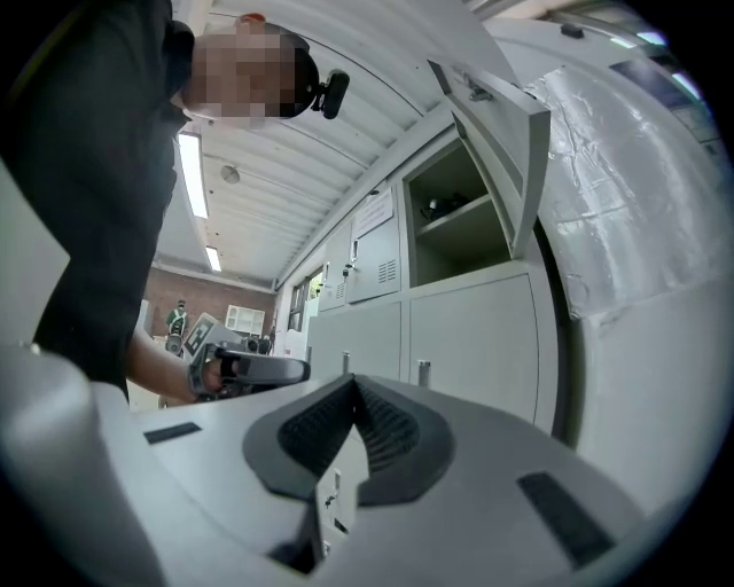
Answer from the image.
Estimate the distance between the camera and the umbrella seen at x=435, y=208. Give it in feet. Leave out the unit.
1.4
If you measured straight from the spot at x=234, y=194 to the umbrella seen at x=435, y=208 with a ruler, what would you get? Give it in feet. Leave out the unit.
7.8
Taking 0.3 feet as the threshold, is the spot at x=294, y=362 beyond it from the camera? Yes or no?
yes
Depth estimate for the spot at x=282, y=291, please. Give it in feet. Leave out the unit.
12.8
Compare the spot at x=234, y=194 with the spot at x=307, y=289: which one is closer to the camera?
spot at x=234, y=194
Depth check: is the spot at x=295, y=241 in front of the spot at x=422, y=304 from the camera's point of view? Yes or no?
no
